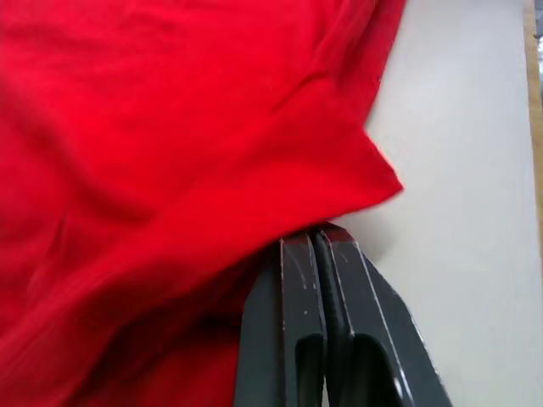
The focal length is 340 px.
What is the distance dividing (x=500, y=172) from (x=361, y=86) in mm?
70

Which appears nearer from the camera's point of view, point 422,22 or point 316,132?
point 316,132

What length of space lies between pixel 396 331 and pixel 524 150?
0.438 ft

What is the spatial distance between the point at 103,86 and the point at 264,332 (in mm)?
149

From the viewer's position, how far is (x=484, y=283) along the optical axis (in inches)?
4.37

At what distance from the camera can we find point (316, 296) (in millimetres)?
62

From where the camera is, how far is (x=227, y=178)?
96 millimetres

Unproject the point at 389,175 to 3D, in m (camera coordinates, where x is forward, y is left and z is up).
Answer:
(0.106, -0.037, 0.008)

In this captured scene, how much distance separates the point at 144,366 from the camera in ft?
0.272

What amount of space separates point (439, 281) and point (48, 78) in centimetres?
19.3

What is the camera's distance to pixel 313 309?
0.197 feet

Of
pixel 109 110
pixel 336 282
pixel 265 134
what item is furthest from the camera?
pixel 109 110

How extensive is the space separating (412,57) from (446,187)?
83 millimetres

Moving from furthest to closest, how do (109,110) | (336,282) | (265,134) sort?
(109,110)
(265,134)
(336,282)

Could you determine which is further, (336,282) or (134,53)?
(134,53)

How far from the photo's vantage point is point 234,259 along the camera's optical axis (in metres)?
0.077

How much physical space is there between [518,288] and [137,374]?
0.120 metres

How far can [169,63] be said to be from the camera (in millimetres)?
164

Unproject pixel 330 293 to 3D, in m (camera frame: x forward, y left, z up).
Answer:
(0.065, -0.012, -0.018)

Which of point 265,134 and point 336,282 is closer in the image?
point 336,282

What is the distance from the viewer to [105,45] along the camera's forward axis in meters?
0.172

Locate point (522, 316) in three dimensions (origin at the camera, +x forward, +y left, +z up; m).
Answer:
(0.105, -0.080, -0.036)

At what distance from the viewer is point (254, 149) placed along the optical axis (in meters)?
0.100
